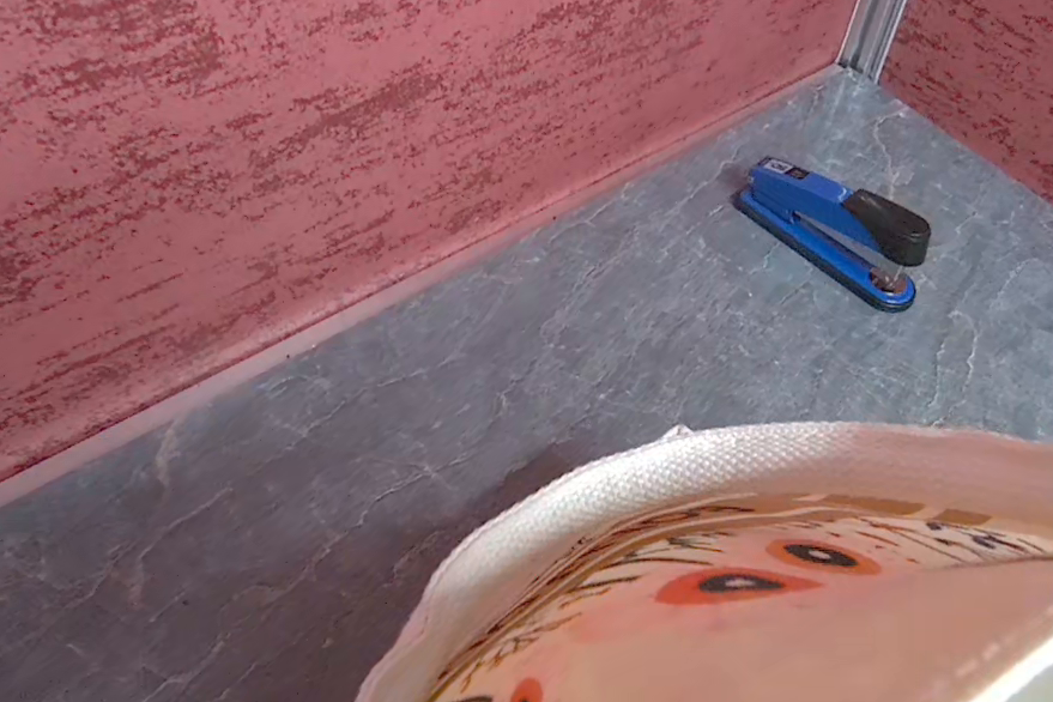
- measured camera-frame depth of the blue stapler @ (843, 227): 60 cm
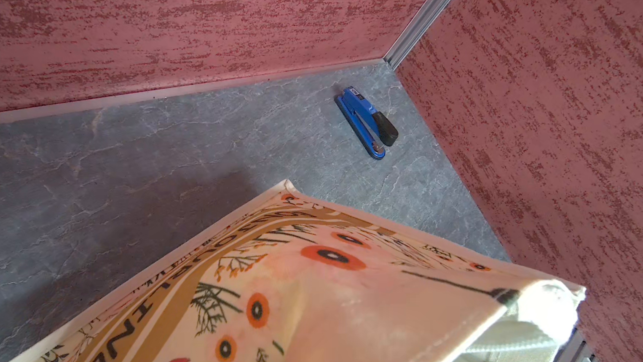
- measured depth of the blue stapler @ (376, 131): 57 cm
